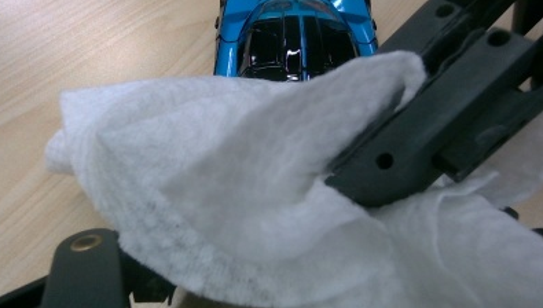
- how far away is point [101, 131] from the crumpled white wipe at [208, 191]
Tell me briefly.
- Best guess: 0.031 m.
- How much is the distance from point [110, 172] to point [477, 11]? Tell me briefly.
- I'd say 0.085 m.
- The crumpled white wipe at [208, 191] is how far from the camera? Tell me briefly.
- 0.054 m.
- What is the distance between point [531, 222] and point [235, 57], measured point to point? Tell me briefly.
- About 0.122 m.
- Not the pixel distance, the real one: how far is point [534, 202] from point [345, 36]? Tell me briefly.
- They're about 0.092 m apart.
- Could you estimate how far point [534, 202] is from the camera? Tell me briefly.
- 0.108 m from the camera.
